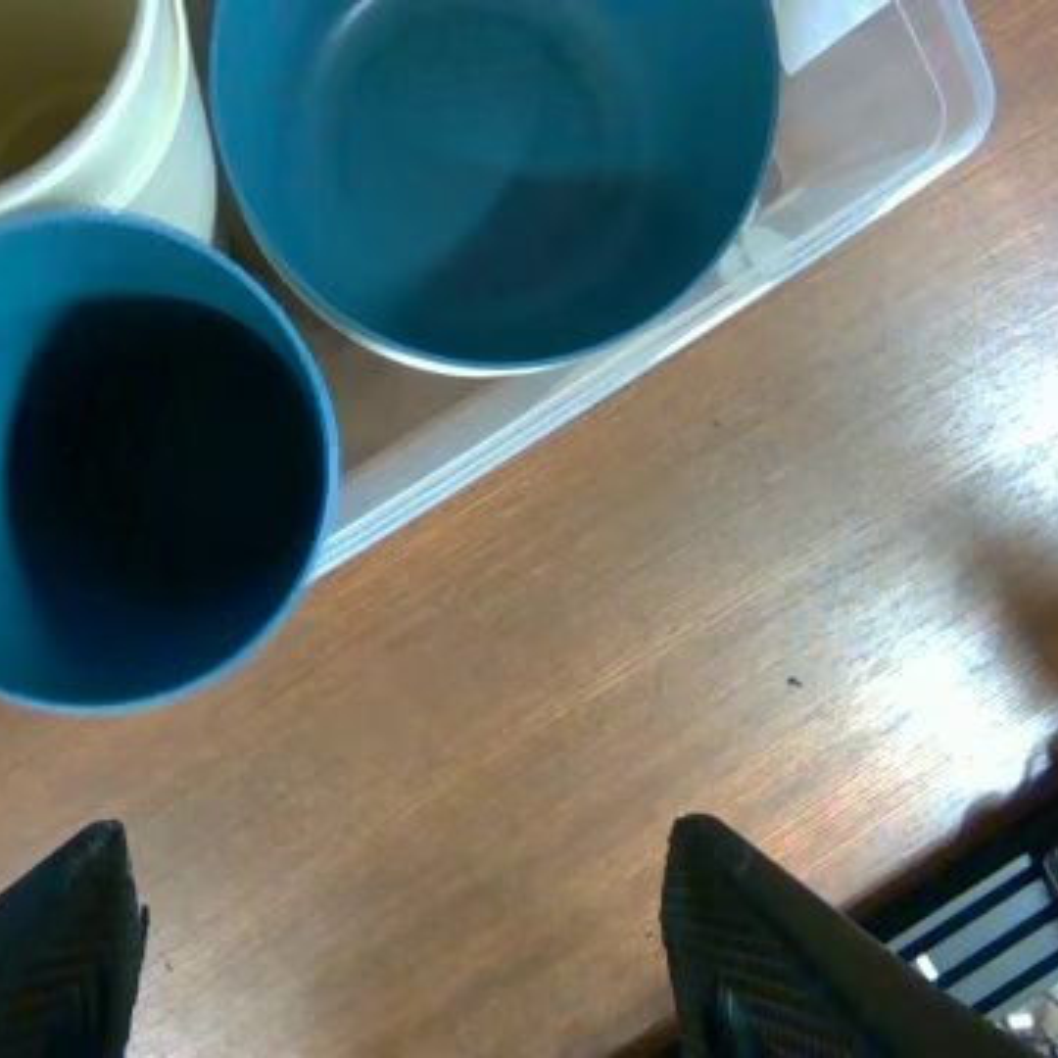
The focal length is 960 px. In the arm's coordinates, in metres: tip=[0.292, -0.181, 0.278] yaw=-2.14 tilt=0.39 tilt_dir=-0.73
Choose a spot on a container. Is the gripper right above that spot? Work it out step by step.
Container: pixel (889, 92)
Spot straight below the gripper: (363, 561)
Error right in the picture ≈ 0.175 m
Error up in the picture ≈ 0.165 m
Picture right, in the arm's axes = (cos(yaw), sin(yaw)) = (cos(-2.14), sin(-2.14)) = (-0.539, -0.842)
Picture up, in the arm's axes = (-sin(yaw), cos(yaw)) = (0.842, -0.539)
Move = error right · picture right + error up · picture up = 0.175 · (-0.539, -0.842) + 0.165 · (0.842, -0.539) = (0.045, -0.236) m
Target = tip + move = (0.292, -0.181) + (0.045, -0.236) = (0.337, -0.417) m
Length of the move = √(0.045² + (-0.236)²) = 0.240 m
Lined up (within 0.02 m)? 0.240 ≥ 0.02, so no
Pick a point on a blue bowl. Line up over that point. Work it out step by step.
Blue bowl: pixel (498, 151)
Spot straight below the gripper: (363, 561)
Error right in the picture ≈ 0.048 m
Error up in the picture ≈ 0.153 m
Picture right, in the arm's axes = (cos(yaw), sin(yaw)) = (cos(-2.14), sin(-2.14)) = (-0.539, -0.842)
Picture up, in the arm's axes = (-sin(yaw), cos(yaw)) = (0.842, -0.539)
Move = error right · picture right + error up · picture up = 0.048 · (-0.539, -0.842) + 0.153 · (0.842, -0.539) = (0.103, -0.123) m
Target = tip + move = (0.292, -0.181) + (0.103, -0.123) = (0.395, -0.304) m
Length of the move = √(0.103² + (-0.123)²) = 0.160 m
Lined up to begin with (within 0.02 m)? 0.160 ≥ 0.02, so no
